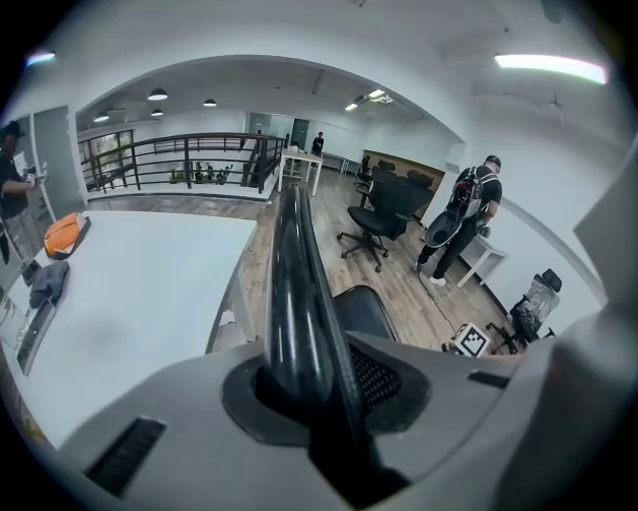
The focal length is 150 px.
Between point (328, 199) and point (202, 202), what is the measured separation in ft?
7.756

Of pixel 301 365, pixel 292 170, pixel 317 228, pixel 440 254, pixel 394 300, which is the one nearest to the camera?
pixel 301 365

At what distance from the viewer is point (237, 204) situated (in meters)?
2.150

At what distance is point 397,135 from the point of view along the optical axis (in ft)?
13.634

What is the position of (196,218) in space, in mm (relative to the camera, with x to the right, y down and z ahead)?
(-357, -106, 371)

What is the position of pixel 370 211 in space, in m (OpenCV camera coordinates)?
(0.598, -0.506, 1.684)

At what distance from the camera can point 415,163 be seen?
11.654 feet

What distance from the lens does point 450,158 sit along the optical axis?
7.619 ft

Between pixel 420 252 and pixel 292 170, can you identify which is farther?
pixel 292 170

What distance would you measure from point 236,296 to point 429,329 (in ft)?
5.015

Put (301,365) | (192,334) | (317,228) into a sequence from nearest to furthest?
(301,365), (192,334), (317,228)

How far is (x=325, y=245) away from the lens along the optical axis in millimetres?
1786

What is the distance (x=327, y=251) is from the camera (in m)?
1.695

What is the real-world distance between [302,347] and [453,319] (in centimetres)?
200.2

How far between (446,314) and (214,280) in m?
1.979

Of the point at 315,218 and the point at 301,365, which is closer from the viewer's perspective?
the point at 301,365

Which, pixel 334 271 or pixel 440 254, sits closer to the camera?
pixel 334 271

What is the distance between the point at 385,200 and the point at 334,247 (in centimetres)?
86.1

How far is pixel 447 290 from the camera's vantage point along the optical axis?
64.57 inches

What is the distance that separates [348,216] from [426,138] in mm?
3483

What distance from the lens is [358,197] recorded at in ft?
12.822

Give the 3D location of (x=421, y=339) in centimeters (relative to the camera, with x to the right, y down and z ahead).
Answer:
(84.7, 70.0, 103.3)

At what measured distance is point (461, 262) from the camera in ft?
7.946
